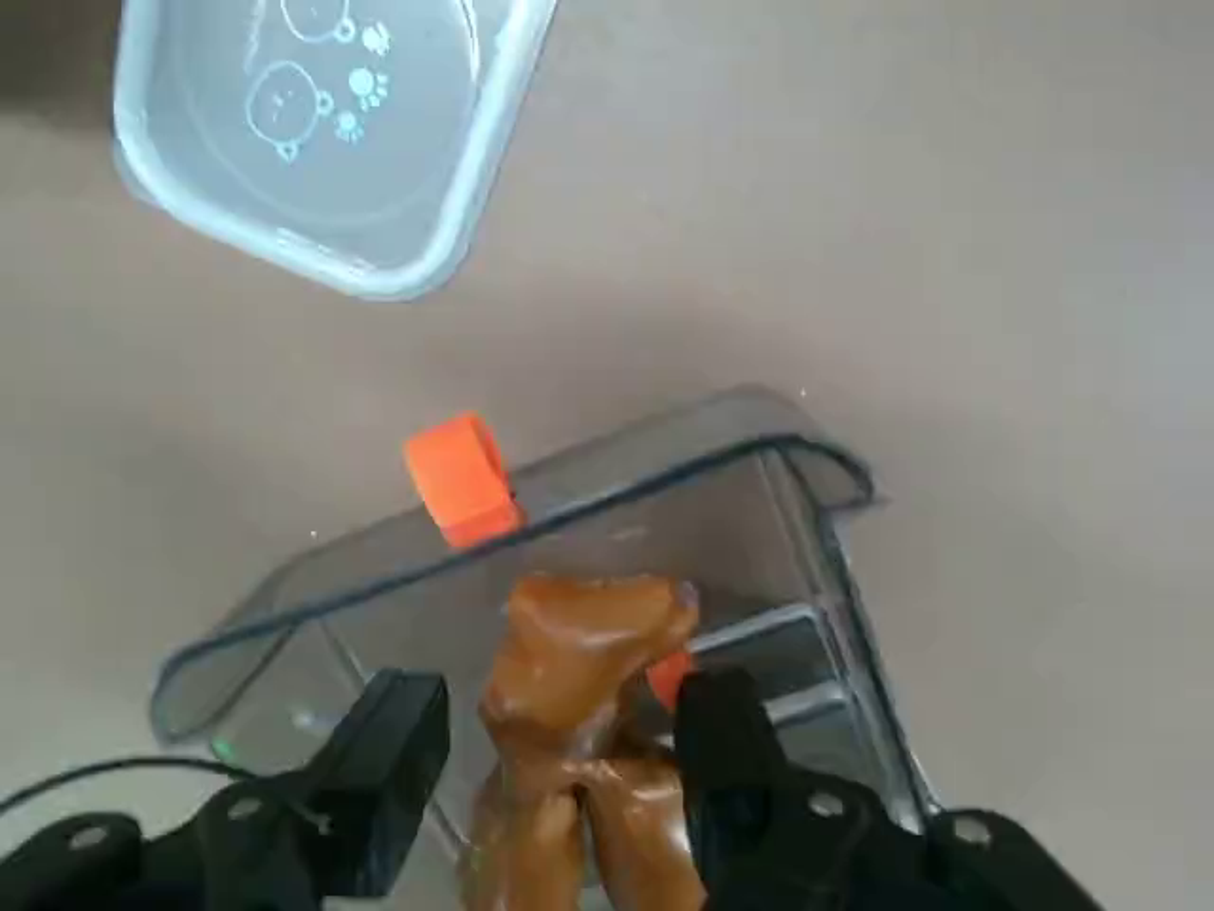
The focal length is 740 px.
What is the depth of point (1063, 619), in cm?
27.7
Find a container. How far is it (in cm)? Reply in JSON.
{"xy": [327, 137], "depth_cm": 22.7}
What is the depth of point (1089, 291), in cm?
23.5
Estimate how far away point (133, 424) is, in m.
0.264
